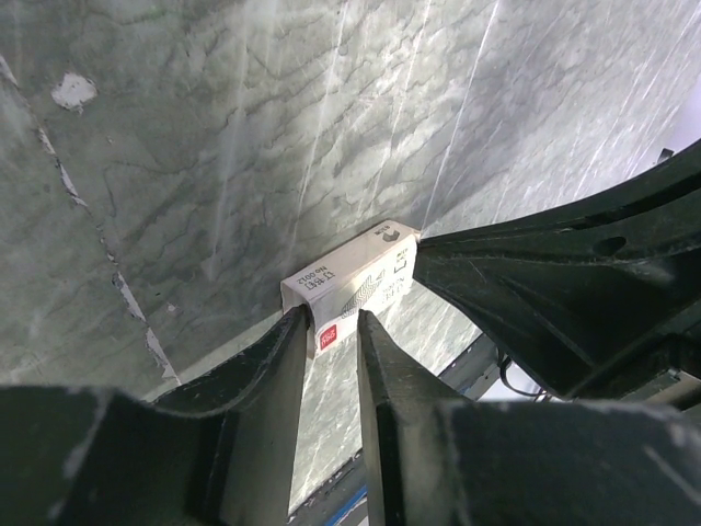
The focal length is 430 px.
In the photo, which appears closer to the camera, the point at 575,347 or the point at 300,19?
the point at 300,19

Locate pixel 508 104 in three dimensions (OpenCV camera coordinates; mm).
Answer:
(75, -76, 200)

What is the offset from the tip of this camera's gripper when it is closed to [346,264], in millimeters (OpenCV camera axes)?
(5, -18, 5)

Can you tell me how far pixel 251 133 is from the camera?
0.370 ft

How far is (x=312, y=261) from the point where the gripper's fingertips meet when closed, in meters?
0.022

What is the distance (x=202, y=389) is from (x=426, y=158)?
13.0cm

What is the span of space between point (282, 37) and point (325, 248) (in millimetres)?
73

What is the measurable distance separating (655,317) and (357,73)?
0.363ft

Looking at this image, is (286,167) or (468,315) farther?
(468,315)

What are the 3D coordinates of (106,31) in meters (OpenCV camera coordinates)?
(-0.046, -0.045, 0.080)

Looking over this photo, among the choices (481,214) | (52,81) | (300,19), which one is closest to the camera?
(52,81)

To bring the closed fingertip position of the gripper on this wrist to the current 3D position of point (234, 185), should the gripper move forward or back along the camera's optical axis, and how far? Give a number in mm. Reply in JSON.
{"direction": "back", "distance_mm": 32}

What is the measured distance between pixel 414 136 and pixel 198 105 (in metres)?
0.087

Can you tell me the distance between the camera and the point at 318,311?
5.69 inches

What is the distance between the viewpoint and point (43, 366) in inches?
4.09

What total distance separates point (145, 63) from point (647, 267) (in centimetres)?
13.3

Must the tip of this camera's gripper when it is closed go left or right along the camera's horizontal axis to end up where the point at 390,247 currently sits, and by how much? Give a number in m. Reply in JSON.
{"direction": "right", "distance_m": 0.021}

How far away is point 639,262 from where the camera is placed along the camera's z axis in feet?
0.374

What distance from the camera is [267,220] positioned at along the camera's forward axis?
0.432 ft

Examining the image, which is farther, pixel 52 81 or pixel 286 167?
pixel 286 167

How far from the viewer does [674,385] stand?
116 millimetres

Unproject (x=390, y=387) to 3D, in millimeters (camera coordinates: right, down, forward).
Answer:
(8, 24, 84)

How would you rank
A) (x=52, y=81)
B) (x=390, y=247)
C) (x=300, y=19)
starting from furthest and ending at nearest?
(x=390, y=247) > (x=300, y=19) > (x=52, y=81)

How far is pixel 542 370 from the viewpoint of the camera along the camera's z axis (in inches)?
6.15

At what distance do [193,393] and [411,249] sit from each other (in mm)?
109

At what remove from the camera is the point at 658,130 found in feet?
1.481

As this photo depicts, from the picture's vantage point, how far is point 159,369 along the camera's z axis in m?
0.130
